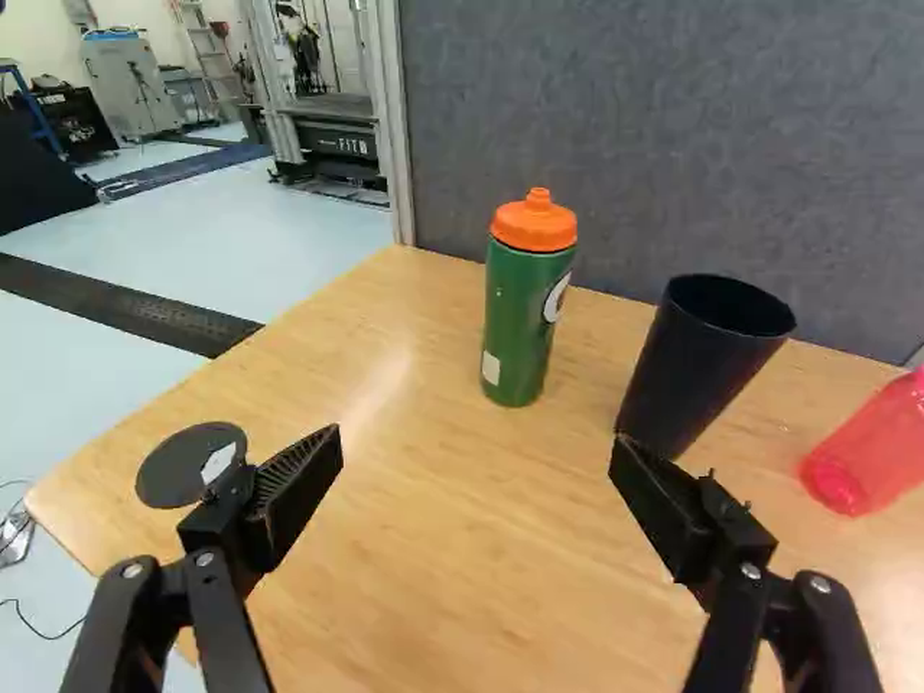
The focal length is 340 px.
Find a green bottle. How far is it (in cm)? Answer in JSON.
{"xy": [534, 231], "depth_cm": 26.2}
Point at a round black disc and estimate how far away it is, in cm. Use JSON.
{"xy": [171, 480], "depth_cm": 31.6}
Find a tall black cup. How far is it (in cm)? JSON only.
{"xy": [685, 381], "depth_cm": 27.0}
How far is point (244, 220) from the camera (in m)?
2.564
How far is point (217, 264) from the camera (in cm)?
206.2
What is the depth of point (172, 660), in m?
0.742
